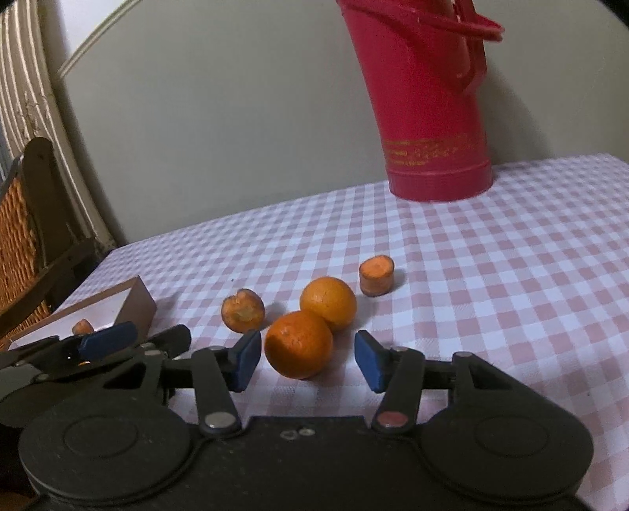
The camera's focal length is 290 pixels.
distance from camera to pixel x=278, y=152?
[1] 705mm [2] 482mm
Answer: [2]
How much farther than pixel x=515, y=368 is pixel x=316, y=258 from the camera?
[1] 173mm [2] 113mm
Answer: [1]
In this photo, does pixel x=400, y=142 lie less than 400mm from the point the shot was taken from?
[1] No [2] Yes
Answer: [2]
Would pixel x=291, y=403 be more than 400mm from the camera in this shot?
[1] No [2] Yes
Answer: [1]
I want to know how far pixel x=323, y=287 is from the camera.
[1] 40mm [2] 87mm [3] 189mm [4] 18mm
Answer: [3]
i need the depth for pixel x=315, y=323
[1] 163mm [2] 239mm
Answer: [1]
